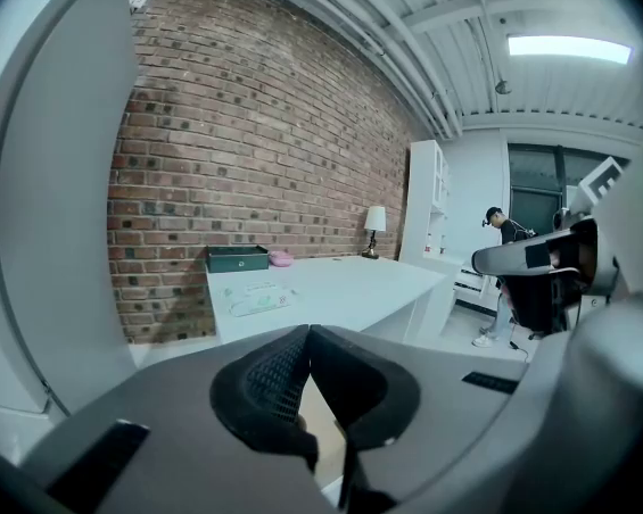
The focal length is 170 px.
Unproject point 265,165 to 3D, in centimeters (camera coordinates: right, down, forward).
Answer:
(-27.9, -46.2, 76.8)

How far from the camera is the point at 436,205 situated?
1703 mm

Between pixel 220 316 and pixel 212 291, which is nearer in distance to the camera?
pixel 220 316

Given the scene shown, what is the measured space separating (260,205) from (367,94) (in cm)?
138.8

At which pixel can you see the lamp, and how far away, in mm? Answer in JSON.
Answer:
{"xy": [374, 221], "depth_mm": 1277}

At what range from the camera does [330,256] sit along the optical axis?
1231 mm

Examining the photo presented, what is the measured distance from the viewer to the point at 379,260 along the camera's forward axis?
128.9 cm

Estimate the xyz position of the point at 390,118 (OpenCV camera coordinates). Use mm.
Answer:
(743, -1410, 1401)

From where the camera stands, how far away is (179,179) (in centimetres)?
53.5

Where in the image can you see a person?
(508, 231)

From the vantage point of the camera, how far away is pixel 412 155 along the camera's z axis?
5.405 feet

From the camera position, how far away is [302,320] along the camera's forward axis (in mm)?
426

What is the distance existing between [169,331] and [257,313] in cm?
65.1

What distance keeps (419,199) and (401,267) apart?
0.984m

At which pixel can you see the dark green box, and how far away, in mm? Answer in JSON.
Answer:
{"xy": [237, 259], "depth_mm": 647}

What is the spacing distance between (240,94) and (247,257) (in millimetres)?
798

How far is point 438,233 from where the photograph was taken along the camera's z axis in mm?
2144

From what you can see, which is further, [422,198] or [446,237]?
[446,237]

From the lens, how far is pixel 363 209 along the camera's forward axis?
4.490 feet
